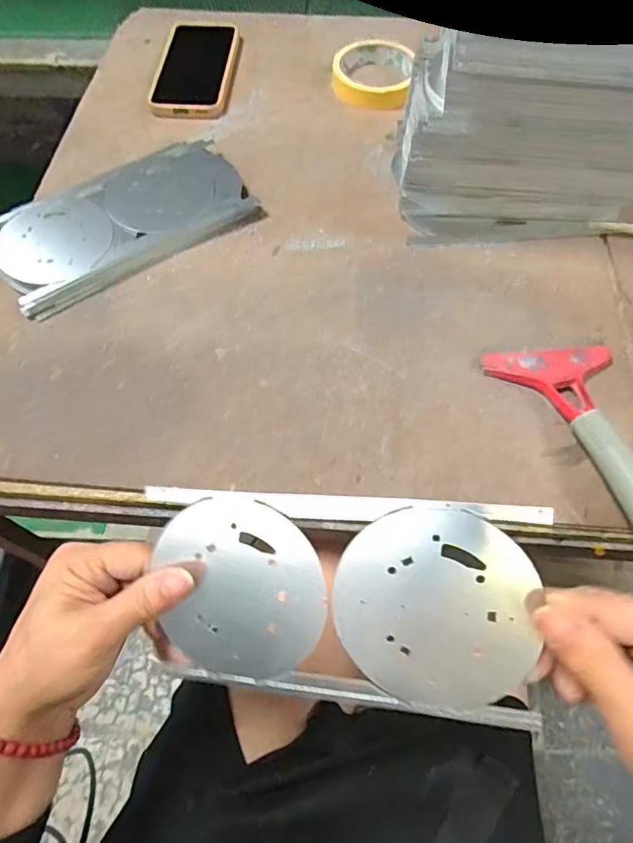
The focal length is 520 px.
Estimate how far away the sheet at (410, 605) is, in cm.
25.4
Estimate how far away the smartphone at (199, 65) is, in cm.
57.7
